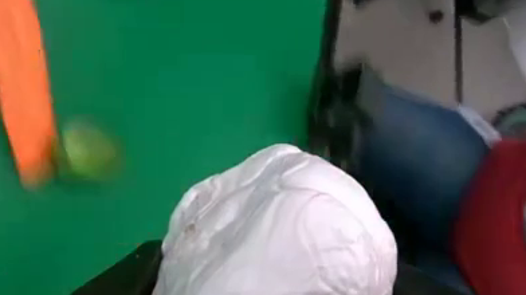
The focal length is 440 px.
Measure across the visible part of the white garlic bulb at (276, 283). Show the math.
True size ≈ 4.5 cm
Opposite edges: (157, 278), (392, 289)
Size in the image = sqrt((392 - 157)^2 + (289 - 278)^2) = 235 px
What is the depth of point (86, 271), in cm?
24.2
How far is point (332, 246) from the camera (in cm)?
7.7
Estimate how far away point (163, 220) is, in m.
0.276
